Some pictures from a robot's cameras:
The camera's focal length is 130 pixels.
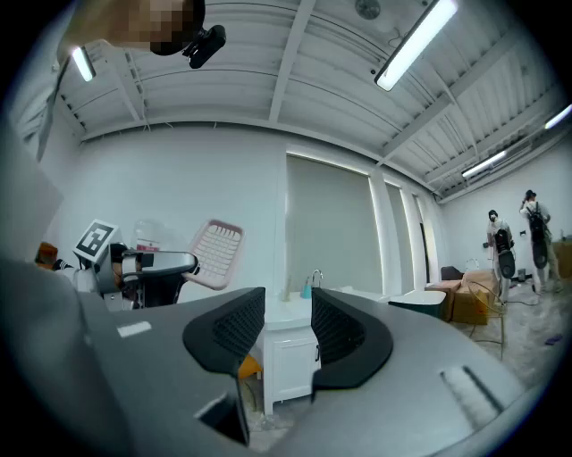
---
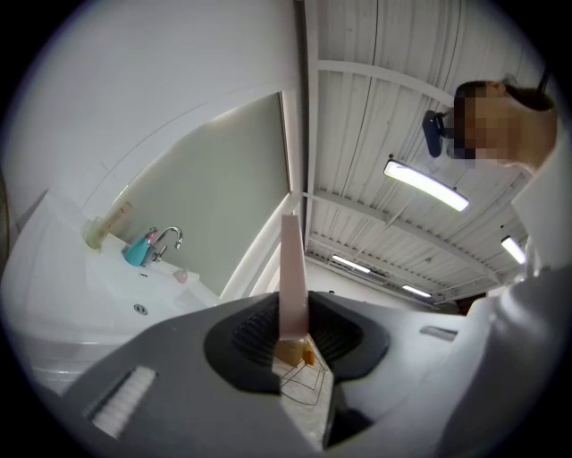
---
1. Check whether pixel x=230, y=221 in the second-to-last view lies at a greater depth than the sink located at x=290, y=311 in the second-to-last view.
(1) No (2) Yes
2
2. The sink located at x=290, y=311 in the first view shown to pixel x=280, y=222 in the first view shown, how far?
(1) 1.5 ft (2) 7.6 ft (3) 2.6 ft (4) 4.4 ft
3
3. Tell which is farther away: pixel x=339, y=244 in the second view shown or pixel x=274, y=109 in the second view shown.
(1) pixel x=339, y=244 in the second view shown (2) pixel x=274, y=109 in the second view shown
1
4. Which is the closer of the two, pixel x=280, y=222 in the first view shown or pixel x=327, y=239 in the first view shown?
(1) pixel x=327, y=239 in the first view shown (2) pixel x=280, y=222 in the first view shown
2
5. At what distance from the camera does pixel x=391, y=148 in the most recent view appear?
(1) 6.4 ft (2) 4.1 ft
2
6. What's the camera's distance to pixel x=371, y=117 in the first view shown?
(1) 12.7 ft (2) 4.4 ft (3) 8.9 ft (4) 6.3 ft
2
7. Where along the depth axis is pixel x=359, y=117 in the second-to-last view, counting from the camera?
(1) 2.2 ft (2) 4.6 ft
2
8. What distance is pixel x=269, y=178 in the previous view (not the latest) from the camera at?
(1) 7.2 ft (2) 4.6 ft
2
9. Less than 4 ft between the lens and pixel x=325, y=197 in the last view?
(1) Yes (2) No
2
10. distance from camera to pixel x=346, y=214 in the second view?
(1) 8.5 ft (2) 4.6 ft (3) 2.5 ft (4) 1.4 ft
1
